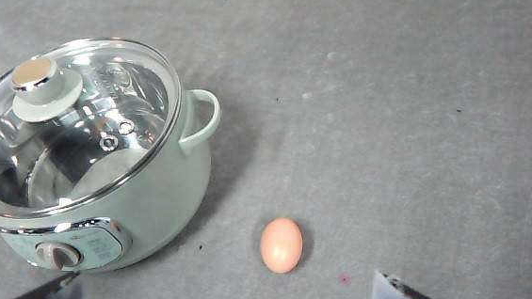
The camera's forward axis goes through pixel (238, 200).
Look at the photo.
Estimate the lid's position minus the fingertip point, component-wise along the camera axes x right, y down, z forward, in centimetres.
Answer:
[-19.3, -11.9, 36.4]
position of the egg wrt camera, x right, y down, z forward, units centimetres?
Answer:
[4.3, 4.1, 41.9]
